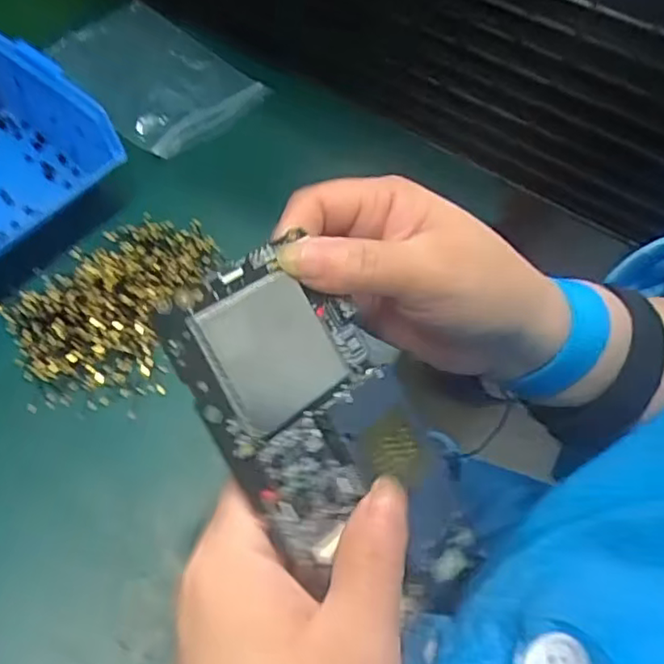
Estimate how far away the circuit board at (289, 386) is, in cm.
20.0
